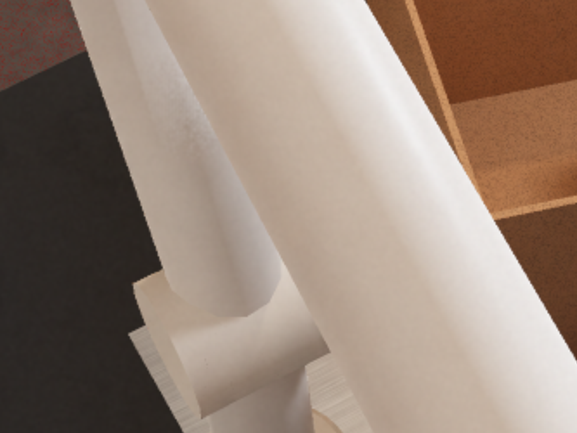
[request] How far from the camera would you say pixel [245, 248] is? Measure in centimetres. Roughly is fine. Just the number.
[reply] 61
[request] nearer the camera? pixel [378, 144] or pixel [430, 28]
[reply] pixel [378, 144]
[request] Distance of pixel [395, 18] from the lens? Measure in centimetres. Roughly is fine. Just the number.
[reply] 79
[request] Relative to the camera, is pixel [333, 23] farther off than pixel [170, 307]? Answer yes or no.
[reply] no
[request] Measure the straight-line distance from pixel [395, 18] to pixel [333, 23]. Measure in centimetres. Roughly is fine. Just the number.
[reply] 43
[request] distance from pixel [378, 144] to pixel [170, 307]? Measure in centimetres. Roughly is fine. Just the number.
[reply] 29
